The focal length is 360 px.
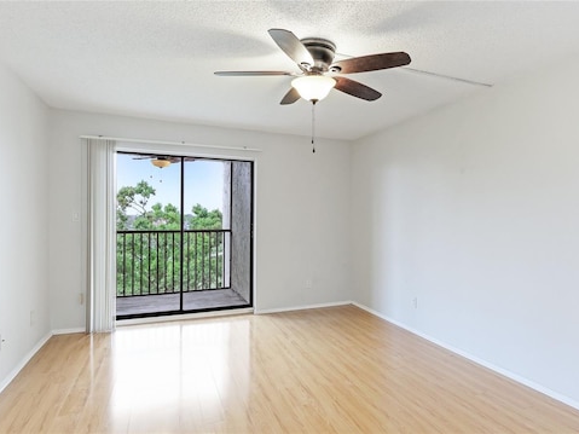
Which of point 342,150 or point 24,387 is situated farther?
point 342,150

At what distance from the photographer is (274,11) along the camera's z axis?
2.03 meters

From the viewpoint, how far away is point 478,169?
3195 millimetres

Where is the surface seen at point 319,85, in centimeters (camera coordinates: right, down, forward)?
(20, -85, 233)

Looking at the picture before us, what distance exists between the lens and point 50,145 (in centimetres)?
415

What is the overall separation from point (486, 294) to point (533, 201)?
924 millimetres

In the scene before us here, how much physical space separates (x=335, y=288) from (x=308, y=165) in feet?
6.05

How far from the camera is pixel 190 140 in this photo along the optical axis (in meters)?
4.60

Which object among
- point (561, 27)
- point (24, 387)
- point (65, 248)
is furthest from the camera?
point (65, 248)

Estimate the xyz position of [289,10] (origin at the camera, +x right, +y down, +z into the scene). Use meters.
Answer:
(0.01, -1.14, 2.01)

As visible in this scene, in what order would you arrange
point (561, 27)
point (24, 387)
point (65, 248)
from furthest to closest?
point (65, 248), point (24, 387), point (561, 27)

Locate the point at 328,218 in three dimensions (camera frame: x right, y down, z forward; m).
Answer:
(0.58, 0.02, 5.29)

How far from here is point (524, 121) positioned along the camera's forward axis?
109 inches

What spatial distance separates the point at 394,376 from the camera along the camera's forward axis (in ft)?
9.54

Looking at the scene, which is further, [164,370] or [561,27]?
[164,370]

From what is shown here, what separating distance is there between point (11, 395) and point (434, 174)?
13.3ft

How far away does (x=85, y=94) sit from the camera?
3.61 meters

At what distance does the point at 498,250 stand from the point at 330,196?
2.67m

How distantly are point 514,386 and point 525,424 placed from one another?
1.84ft

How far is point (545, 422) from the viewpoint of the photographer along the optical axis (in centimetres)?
219

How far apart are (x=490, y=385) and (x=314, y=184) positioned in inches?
130

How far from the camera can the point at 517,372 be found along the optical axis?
277cm
